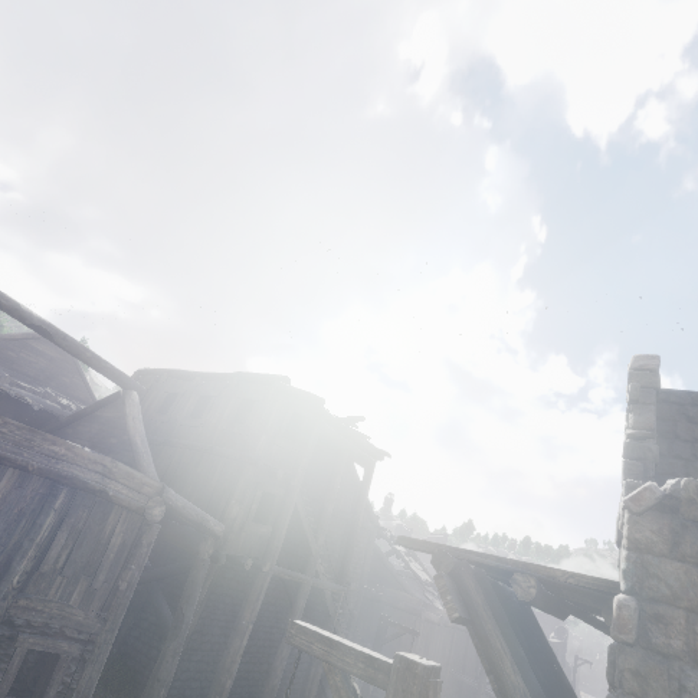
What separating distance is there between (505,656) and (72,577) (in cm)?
956

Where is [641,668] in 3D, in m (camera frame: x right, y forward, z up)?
(2.66, 3.99, -2.90)

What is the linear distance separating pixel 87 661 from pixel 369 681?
32.4ft

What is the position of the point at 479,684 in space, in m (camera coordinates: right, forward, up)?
(7.34, 25.09, -18.57)

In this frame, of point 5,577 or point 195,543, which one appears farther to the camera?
point 195,543

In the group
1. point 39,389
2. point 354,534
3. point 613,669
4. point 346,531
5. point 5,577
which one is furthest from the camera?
point 39,389

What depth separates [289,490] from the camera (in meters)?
16.3

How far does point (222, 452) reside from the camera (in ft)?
51.5

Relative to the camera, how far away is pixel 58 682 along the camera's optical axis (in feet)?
33.4

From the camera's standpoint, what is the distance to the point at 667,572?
4.22 meters

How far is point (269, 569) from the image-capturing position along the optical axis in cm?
1524

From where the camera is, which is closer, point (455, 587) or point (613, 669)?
point (613, 669)

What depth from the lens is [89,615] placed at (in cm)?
1067

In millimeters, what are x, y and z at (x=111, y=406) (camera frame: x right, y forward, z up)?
(-7755, 16000, -1922)

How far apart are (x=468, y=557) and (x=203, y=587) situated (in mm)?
10530

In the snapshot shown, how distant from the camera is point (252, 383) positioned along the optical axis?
17046 millimetres

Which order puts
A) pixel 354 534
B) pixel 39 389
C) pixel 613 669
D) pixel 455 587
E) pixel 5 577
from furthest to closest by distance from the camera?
pixel 39 389, pixel 354 534, pixel 5 577, pixel 455 587, pixel 613 669

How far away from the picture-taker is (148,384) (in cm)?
2042

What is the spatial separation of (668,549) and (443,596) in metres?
2.31

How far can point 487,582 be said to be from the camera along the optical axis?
6192 millimetres

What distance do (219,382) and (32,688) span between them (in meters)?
9.76

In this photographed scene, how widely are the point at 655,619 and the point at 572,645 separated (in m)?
67.2

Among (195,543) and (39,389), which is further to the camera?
(39,389)
